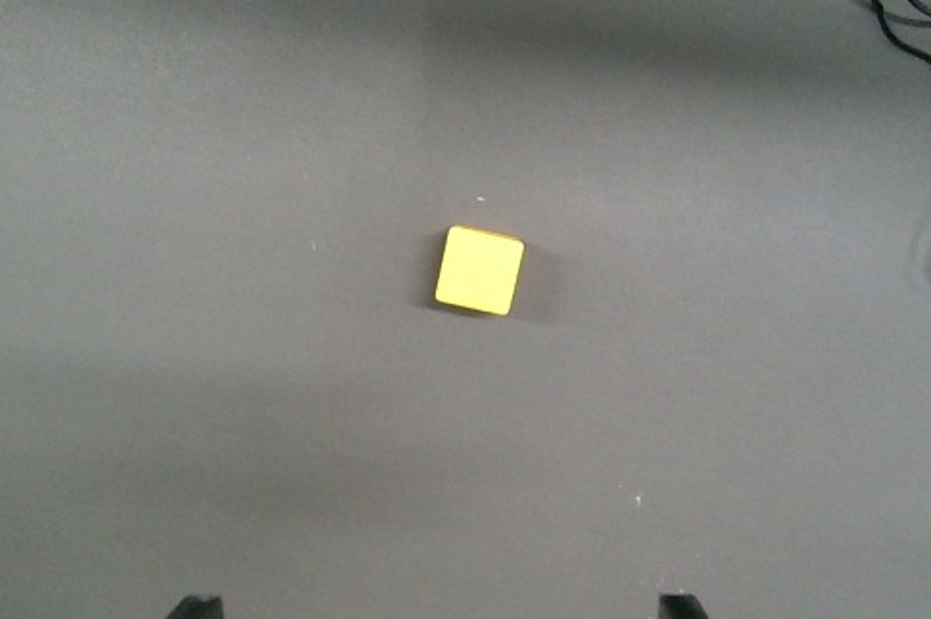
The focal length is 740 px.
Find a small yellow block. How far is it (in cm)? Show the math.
Location: (480, 262)
Opposite edges: (441, 262), (516, 278)
Apparent span = √((516 − 441)² + (278 − 262)²) = 77 px
Real span ≈ 5.0 cm
Depth = focal length × real span ÷ apparent span = 740 × 5.0 ÷ 77 = 48.1 cm
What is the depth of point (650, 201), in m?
0.528
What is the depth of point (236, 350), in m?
0.552
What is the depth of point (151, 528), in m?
0.582
